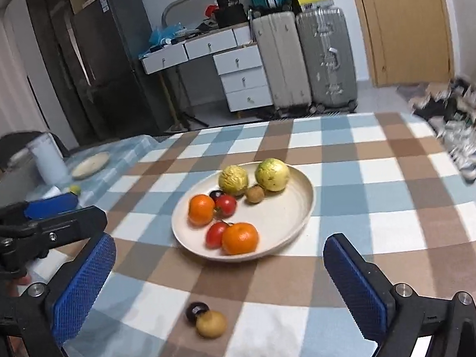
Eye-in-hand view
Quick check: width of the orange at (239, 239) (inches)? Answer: The orange at (239, 239) has a width of 1.6 in.
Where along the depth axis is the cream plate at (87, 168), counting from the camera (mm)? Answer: In camera coordinates, the cream plate at (87, 168) has a depth of 985 mm.
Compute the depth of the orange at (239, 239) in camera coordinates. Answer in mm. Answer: The depth of the orange at (239, 239) is 269 mm.
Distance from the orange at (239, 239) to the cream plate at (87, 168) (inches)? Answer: The distance of the cream plate at (87, 168) from the orange at (239, 239) is about 36.6 in.
